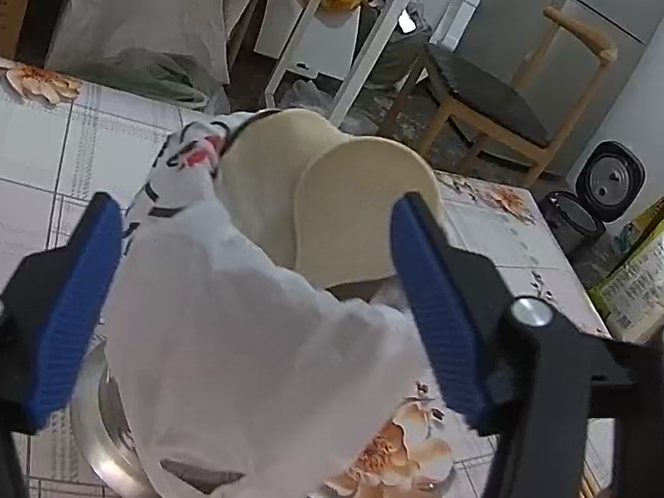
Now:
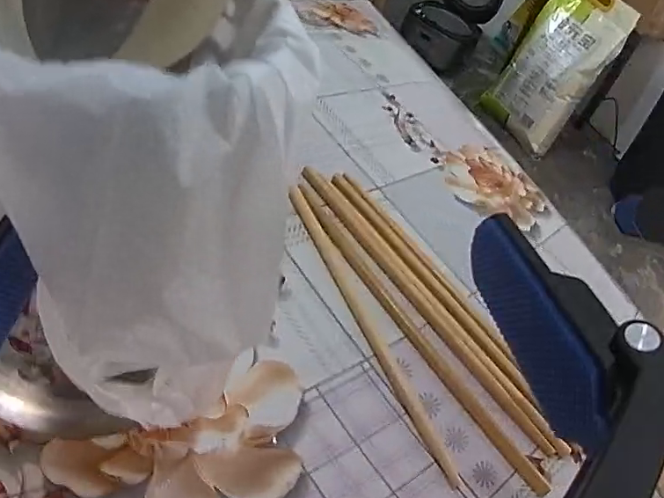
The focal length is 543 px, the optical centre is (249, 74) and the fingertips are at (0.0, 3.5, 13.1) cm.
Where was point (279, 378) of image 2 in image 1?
[441, 451]
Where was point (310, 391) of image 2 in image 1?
[458, 464]
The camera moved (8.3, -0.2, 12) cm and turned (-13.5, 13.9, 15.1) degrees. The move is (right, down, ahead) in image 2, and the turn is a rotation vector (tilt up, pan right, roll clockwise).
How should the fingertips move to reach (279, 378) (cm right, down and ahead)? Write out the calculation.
Match in image 1: (441, 451)
Lens distortion: too large to triangulate
Depth by eye ≈ 21.9 cm
Right of the camera ≈ 1.3 cm
Down from the camera ≈ 13.9 cm
Offset = (right, down, depth) - fingertips = (1.3, 13.9, 21.9) - (0.0, 3.5, 13.1) = (1.3, 10.4, 8.8) cm
Is that point where the fingertips would close? no
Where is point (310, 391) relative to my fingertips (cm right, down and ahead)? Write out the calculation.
Match in image 1: (458, 464)
Lens distortion: too large to triangulate
Depth by eye ≈ 21.6 cm
Right of the camera ≈ 2.8 cm
Down from the camera ≈ 14.5 cm
Offset = (right, down, depth) - fingertips = (2.8, 14.5, 21.6) - (0.0, 3.5, 13.1) = (2.8, 11.0, 8.5) cm
Is that point where the fingertips would close? no
